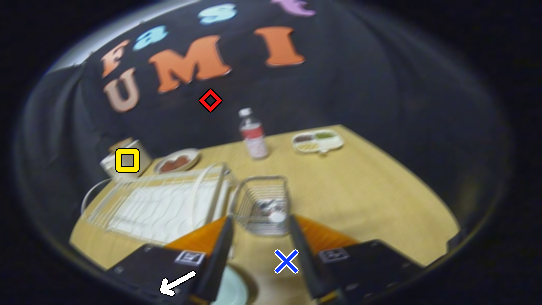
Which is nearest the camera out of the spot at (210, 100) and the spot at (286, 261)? the spot at (286, 261)
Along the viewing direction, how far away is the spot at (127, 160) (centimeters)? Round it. 48 centimeters
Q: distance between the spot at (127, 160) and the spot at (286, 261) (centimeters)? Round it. 73 centimeters
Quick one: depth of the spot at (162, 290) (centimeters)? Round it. 4 centimeters
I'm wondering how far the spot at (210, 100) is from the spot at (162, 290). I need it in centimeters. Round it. 73 centimeters
